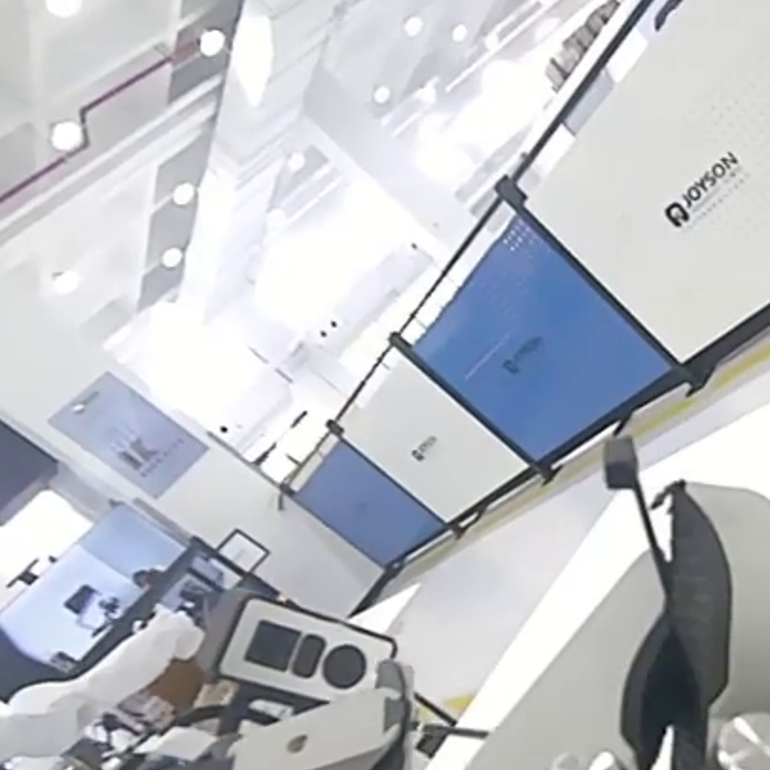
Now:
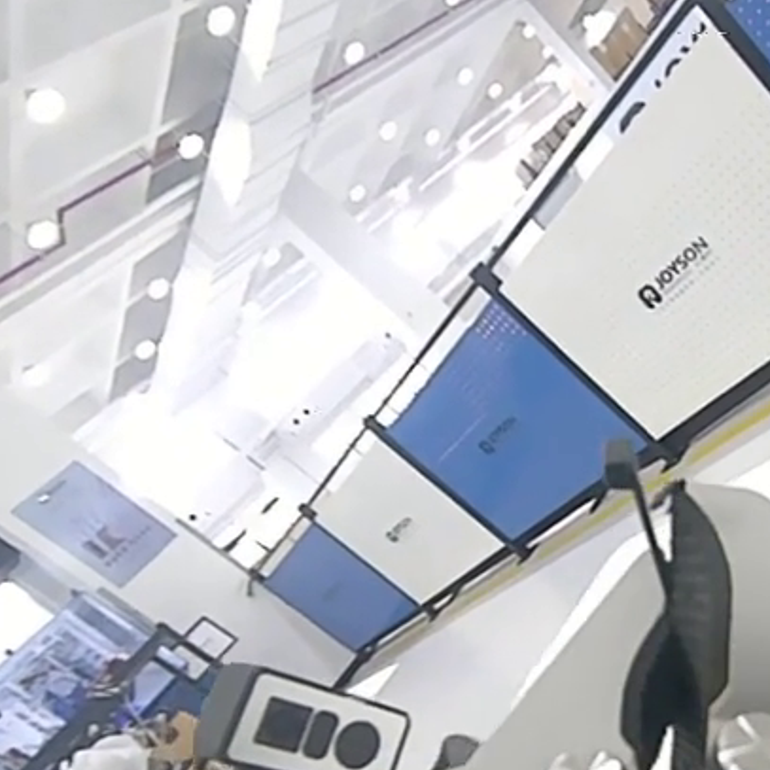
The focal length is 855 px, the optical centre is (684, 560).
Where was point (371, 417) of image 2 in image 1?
[397, 332]
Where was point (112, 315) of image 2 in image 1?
[138, 220]
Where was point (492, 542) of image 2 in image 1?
[517, 463]
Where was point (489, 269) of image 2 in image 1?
[514, 182]
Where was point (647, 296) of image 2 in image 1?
[675, 213]
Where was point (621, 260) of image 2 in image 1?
[649, 174]
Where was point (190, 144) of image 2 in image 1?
[210, 40]
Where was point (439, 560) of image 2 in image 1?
[465, 480]
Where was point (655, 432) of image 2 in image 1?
[680, 355]
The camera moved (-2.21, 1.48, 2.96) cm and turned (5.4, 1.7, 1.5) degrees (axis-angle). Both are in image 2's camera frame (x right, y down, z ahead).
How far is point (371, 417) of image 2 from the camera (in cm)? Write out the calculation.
Same point in image 1: (397, 332)
Lens distortion: small
Corrected for the turn = (397, 332) rotated by (-5.4, -1.7, -1.5) degrees = (370, 422)
Parallax in y = 422 - 417 = 5 px, too small to triangulate
Depth by eye: about 390.7 cm
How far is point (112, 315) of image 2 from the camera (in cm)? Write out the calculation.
Same point in image 1: (138, 220)
Lens distortion: too large to triangulate
Depth by eye: about 655.8 cm
